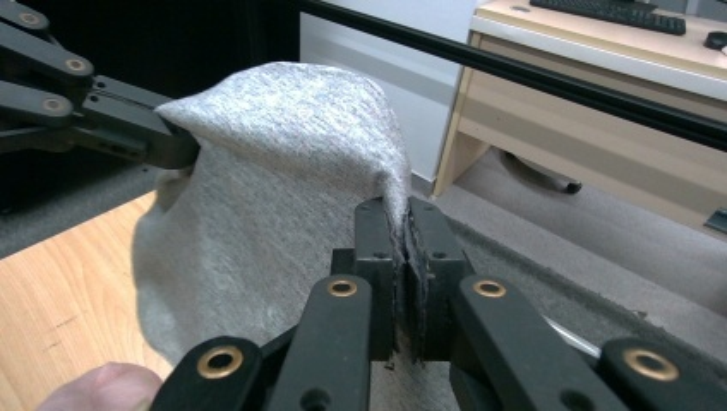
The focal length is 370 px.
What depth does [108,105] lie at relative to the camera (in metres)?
0.13

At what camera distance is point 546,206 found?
1581 mm

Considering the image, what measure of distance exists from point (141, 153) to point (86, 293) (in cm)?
39.9

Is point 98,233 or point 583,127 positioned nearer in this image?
point 98,233

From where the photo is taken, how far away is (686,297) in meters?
1.26

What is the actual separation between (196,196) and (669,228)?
75.32 inches

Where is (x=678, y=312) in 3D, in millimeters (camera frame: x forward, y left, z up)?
(1209, -1031, -352)

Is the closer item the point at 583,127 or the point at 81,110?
the point at 81,110

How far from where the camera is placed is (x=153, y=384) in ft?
0.69

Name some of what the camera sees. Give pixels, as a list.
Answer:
- light wooden desk (600, 77)

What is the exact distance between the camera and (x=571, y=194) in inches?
65.19

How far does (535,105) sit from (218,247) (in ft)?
4.00

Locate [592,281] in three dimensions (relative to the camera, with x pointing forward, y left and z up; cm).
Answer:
(128.2, -79.5, -26.5)

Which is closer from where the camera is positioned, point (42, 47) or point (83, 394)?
point (42, 47)

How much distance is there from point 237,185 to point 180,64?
4.624 ft

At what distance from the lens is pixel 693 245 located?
4.778 ft

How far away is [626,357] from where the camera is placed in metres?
0.05

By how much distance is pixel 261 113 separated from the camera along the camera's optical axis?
12.5 centimetres
